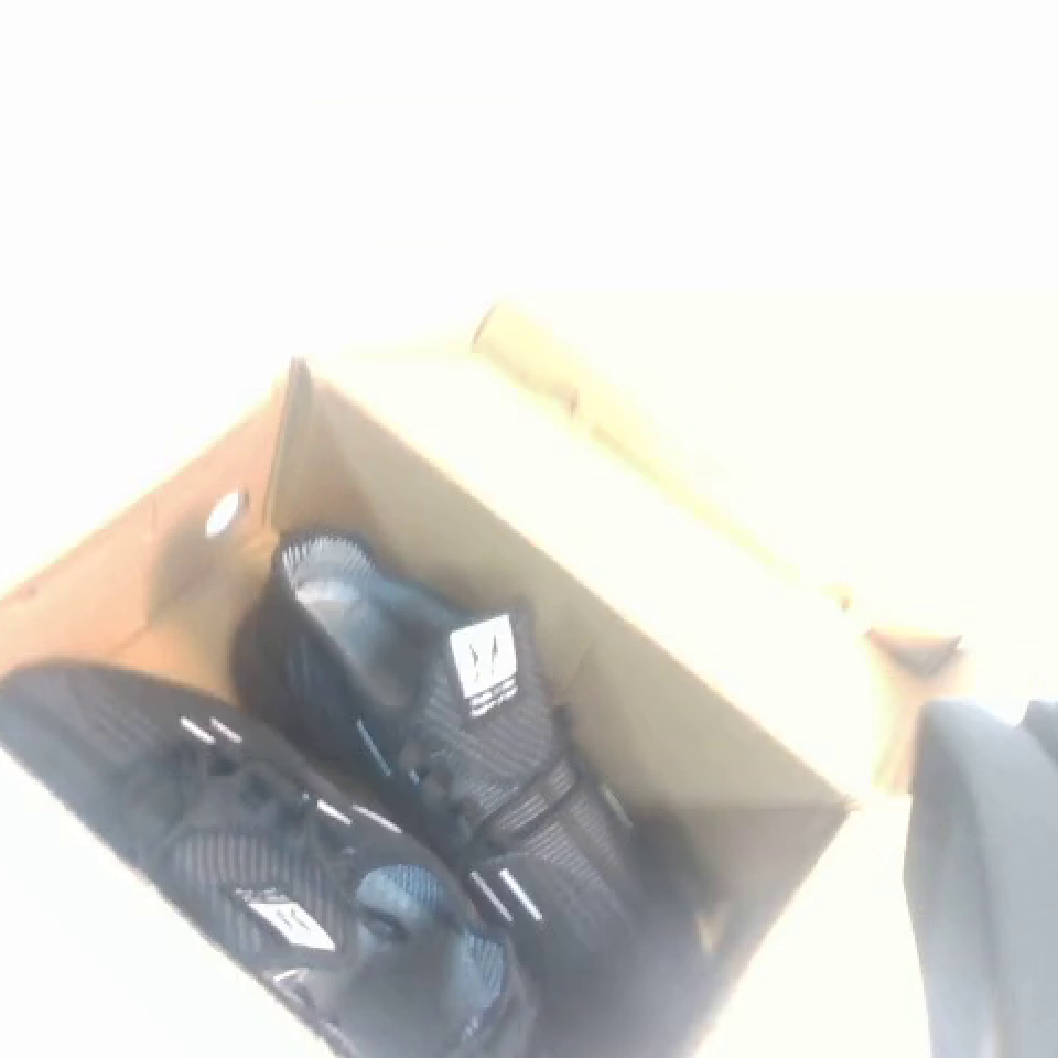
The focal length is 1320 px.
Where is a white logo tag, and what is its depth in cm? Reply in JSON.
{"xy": [486, 660], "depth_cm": 55.3}
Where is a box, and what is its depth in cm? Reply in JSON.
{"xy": [741, 715], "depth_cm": 56.1}
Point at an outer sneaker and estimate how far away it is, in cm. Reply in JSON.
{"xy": [333, 904], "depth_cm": 50.9}
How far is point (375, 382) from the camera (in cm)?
63.4
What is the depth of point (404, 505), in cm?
62.4
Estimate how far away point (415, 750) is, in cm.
56.2
